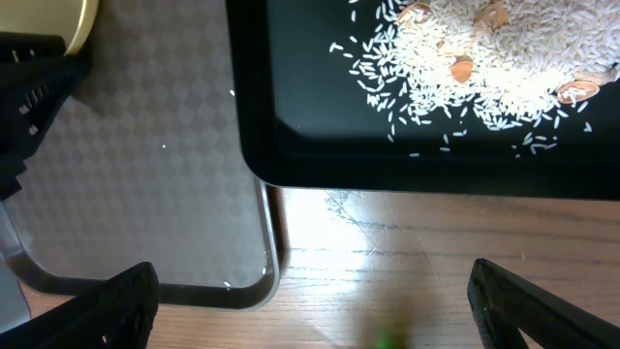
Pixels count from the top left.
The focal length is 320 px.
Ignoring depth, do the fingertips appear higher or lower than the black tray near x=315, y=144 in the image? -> lower
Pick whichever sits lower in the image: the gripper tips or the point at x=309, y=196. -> the gripper tips
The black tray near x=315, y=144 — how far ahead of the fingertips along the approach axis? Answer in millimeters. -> 141 mm
